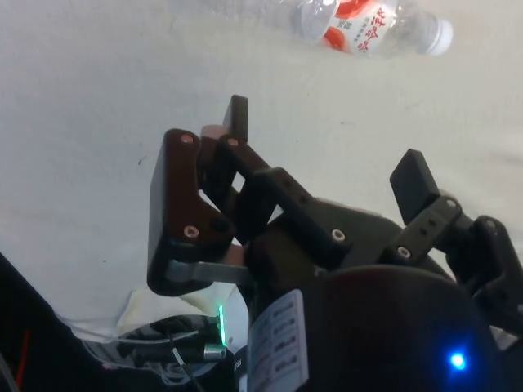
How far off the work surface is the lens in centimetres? 40.5
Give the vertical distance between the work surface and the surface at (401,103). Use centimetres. 0.0
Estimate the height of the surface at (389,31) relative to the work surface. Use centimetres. 6.2
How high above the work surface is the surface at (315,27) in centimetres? 6.1
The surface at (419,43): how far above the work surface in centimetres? 4.5
